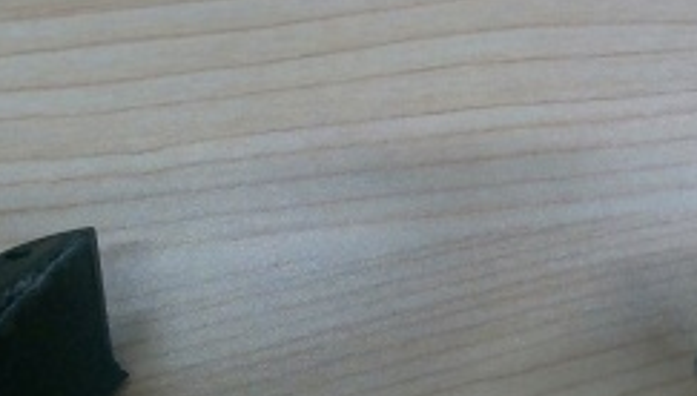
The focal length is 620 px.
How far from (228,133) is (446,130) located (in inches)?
1.62

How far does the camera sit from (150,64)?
12.6 centimetres

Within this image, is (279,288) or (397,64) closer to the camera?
(279,288)

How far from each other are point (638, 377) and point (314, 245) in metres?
0.057

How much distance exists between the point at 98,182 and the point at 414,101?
0.061 m

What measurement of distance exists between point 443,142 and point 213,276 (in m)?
0.048

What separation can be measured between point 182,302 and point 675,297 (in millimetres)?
83

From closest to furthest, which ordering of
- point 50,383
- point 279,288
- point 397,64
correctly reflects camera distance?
1. point 50,383
2. point 279,288
3. point 397,64

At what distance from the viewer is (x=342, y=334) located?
101 mm

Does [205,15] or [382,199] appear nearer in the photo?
[382,199]

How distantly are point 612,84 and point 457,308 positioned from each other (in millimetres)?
56

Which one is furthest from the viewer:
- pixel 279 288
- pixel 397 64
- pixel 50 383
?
pixel 397 64

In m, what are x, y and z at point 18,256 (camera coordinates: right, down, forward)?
(-0.040, 0.007, 0.076)

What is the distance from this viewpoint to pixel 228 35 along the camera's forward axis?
0.129 metres

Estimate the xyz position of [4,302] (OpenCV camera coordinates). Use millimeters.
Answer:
(-36, 11, 65)

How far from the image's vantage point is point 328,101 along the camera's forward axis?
0.399 ft

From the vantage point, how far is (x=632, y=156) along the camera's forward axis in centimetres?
11.5

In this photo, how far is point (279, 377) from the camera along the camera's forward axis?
0.098 metres

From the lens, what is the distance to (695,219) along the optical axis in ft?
0.358

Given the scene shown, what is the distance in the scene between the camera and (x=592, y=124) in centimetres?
11.9

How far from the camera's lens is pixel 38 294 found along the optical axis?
0.227ft

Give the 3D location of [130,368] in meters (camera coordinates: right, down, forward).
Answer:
(-0.035, 0.027, 0.098)

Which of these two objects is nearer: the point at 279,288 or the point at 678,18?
the point at 279,288
